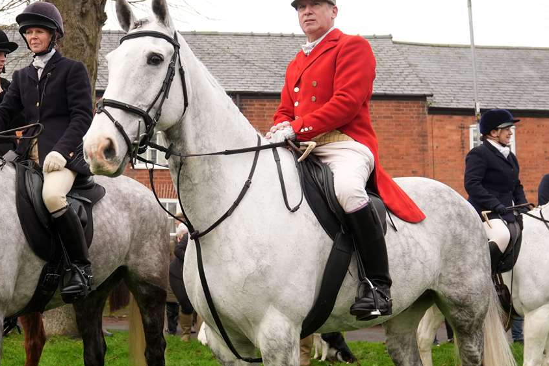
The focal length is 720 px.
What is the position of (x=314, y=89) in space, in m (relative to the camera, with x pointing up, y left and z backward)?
(0.62, -0.26, -4.88)

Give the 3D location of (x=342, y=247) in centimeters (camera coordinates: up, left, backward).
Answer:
(-40, -42, -452)

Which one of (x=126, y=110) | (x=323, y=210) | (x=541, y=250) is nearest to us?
(x=126, y=110)

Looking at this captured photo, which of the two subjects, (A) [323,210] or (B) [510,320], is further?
(B) [510,320]

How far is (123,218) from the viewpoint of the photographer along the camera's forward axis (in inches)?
249

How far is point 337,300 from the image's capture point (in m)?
4.63

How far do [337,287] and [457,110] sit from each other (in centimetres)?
2392

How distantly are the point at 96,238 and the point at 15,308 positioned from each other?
0.97 m

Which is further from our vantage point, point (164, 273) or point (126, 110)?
point (164, 273)

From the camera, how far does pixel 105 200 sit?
6.20 m

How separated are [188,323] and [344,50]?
8.73 m

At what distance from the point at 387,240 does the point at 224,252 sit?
1.24 m

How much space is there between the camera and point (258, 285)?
4157 mm

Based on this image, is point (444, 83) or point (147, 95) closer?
point (147, 95)

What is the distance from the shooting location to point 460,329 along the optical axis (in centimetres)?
574

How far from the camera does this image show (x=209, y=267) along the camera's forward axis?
4.27 meters

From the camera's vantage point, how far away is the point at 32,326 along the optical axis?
6.91m

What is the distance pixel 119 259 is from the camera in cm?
626

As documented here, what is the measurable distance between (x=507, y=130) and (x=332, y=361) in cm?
424

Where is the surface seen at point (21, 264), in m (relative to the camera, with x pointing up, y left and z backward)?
(-0.59, 1.83, -5.09)

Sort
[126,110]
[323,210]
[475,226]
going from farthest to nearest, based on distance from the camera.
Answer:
[475,226], [323,210], [126,110]

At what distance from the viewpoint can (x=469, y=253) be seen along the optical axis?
5.66 metres

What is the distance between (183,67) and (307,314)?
1.65 metres
